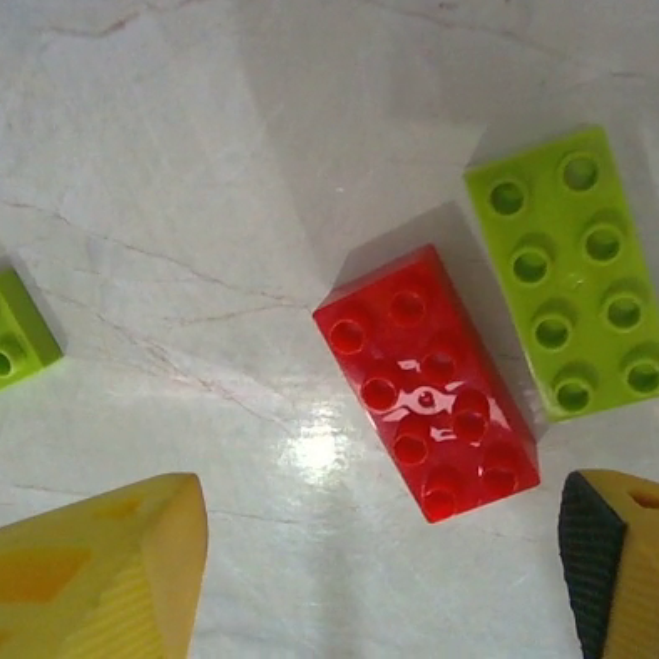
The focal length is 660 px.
Measuring x from the photo's centre, increasing to the right, is the lime green lego at (551, 203)'s horizontal error positive or negative? -> Positive
From this camera angle, which side of the lime green lego at (551, 203) should you search to find the red lego at (402, 337): right or left? -> Left
Would a line sliding down from the top of the photo reach the red lego at (402, 337) before the lime green lego at (551, 203)? -> No
